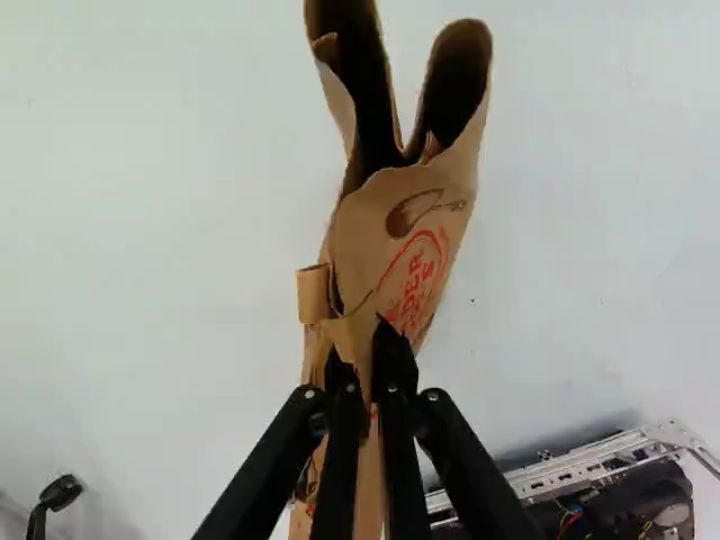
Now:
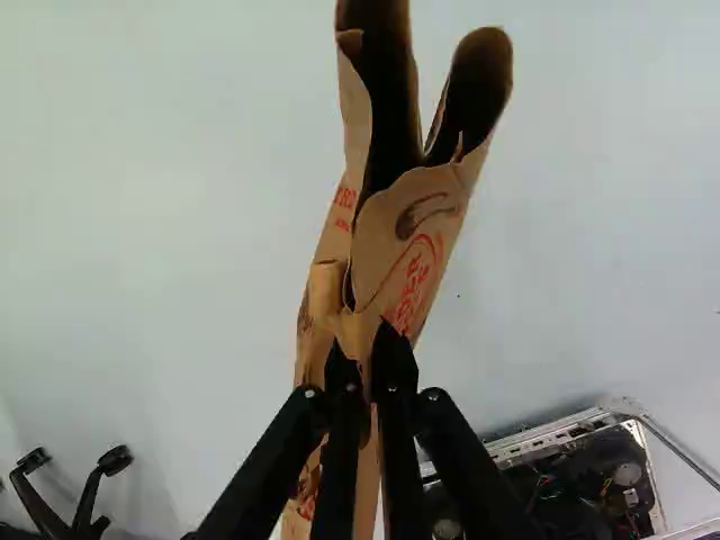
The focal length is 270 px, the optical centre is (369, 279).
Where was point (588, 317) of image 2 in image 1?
[637, 324]
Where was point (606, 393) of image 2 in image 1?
[645, 413]
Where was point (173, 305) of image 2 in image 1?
[90, 317]
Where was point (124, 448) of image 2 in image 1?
[70, 477]
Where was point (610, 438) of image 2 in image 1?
[655, 473]
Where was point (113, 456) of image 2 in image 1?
[58, 488]
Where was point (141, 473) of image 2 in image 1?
[98, 503]
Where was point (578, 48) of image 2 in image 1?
out of view
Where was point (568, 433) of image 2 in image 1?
[602, 465]
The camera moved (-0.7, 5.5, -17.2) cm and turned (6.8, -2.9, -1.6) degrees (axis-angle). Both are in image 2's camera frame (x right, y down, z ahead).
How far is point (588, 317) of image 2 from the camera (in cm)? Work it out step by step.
Same point in image 1: (637, 324)
Lens distortion: small
Without the rotation = (637, 324) rotated by (-6.8, 2.9, 1.6) degrees = (673, 370)
Disparity in x = 673 - 588 = 85 px
Pixels from centre = 673 - 369 = 304 px
Depth = (focal length * move right - pixels from centre * move ahead) / disparity = (270 * (-0.7) - 304 * (-17.2)) / 85 = (-189 - (-5228.8)) / 85 = 5039.8 / 85 = 59.3 cm
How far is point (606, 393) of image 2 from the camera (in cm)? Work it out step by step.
Same point in image 1: (645, 413)
Lens distortion: too large to triangulate
Depth by eye ≈ 60.6 cm
